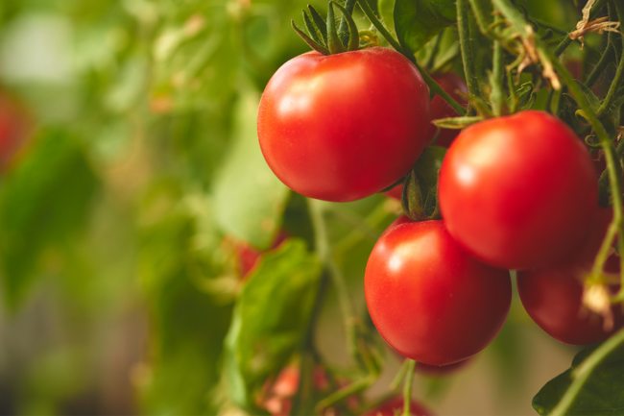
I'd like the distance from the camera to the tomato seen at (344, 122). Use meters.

~0.243m.

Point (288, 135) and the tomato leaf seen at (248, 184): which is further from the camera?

The tomato leaf seen at (248, 184).

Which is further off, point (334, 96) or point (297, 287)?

Point (297, 287).

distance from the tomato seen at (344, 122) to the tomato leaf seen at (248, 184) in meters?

~0.181m.

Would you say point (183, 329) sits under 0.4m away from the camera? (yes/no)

No.

